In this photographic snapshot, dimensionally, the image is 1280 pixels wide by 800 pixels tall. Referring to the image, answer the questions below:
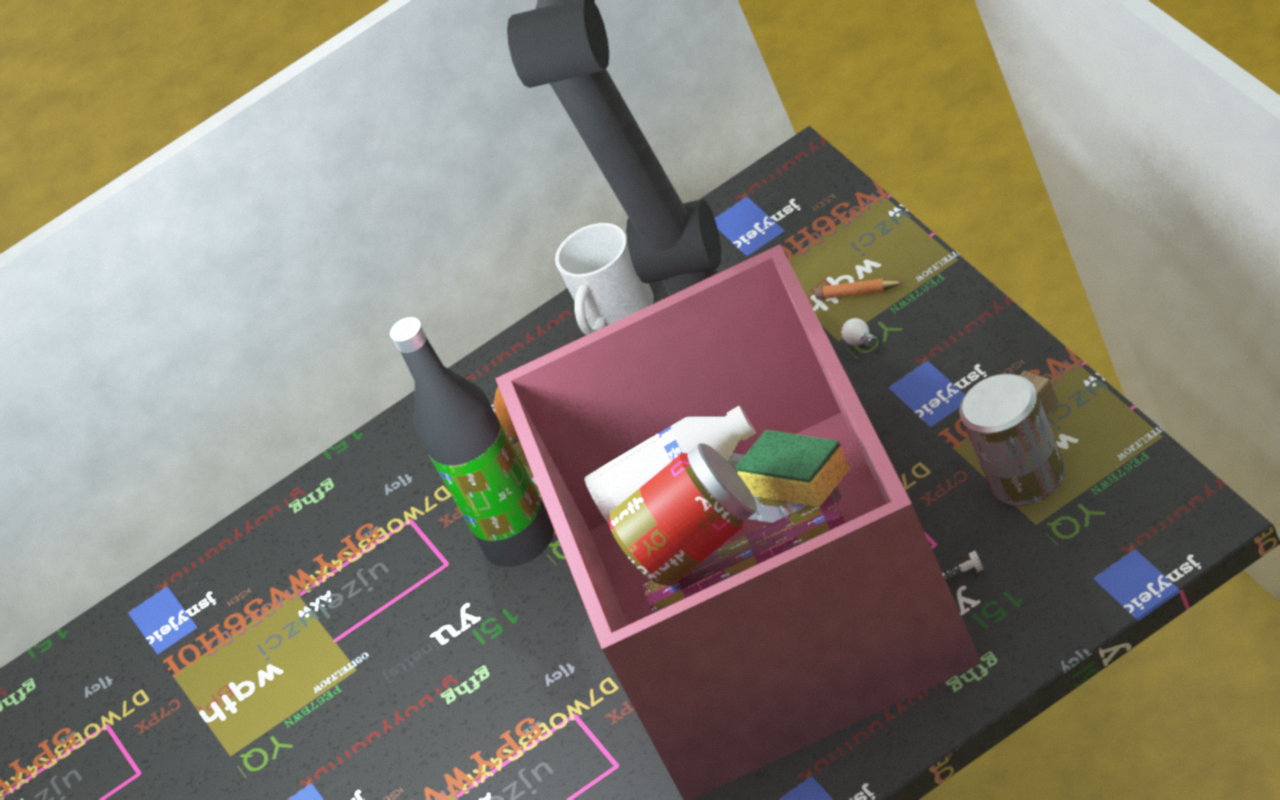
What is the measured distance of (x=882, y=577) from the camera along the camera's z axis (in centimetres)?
352.1

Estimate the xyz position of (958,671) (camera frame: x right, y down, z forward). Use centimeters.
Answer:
(29.0, 24.8, 361.8)

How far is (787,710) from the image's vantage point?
359.0 cm

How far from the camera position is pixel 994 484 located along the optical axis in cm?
373.2

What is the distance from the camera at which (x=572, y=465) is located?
386.1 cm

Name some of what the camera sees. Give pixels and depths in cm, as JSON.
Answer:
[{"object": "can", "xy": [1012, 439], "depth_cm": 367.5}, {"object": "bolt", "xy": [965, 566], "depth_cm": 369.4}]

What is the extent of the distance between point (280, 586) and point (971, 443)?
756 mm

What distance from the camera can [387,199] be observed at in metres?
4.15

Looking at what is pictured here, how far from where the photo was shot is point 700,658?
352.2 centimetres

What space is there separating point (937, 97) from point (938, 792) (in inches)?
48.92

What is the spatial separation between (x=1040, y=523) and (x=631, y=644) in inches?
17.94

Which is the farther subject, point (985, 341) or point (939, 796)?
point (939, 796)

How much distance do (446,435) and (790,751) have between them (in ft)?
1.53

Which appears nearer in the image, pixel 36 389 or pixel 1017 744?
pixel 36 389

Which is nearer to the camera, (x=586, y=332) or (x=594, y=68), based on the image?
(x=594, y=68)

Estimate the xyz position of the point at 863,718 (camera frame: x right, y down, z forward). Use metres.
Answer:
(0.204, 0.291, 3.622)

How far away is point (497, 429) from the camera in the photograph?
383.6 cm

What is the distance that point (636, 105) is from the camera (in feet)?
13.93
